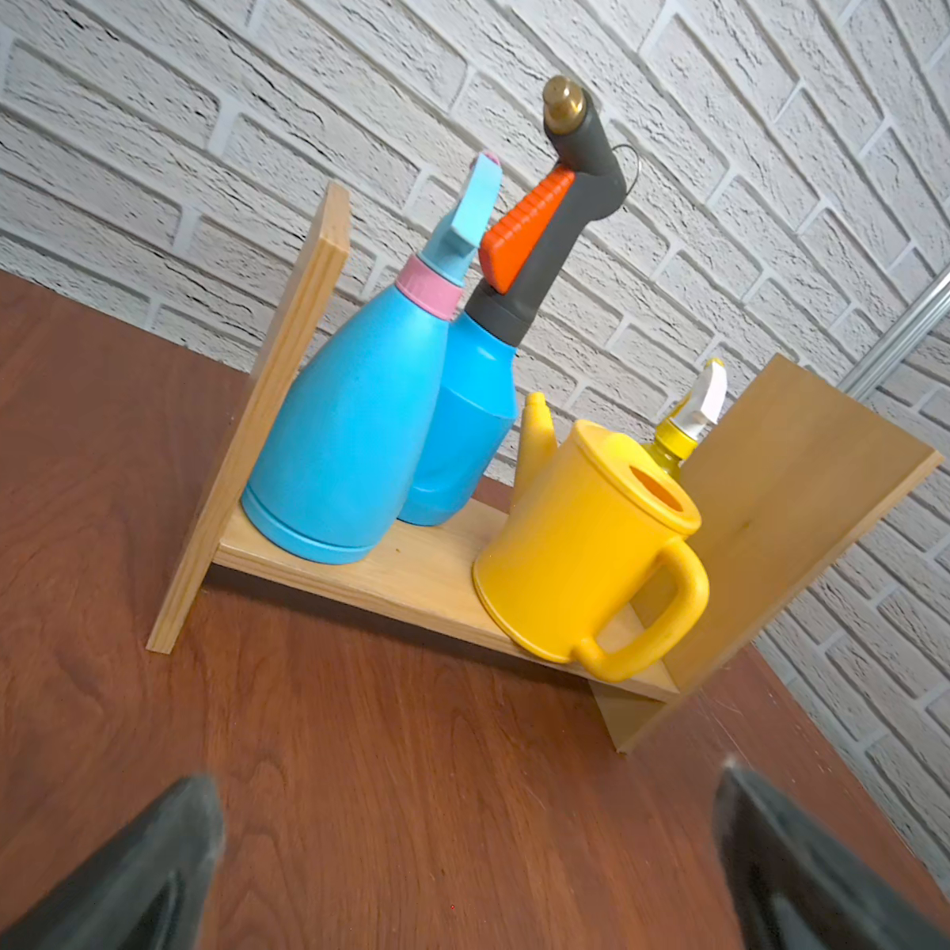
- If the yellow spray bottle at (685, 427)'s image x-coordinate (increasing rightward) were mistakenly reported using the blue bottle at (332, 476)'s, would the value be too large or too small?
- Too small
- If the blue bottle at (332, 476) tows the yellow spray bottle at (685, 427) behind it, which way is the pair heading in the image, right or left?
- Left
